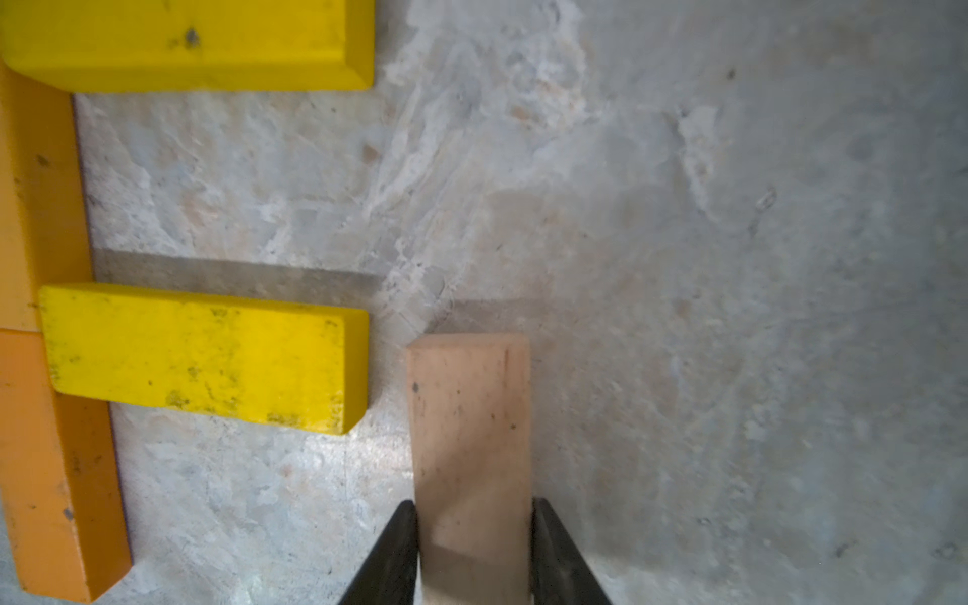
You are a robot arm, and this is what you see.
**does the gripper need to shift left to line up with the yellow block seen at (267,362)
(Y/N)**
Y

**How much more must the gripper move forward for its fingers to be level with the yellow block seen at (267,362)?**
Something like 1.2 cm.

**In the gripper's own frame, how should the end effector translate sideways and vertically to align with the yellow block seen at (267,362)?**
It's 5.3 cm to the left and 3.9 cm up.

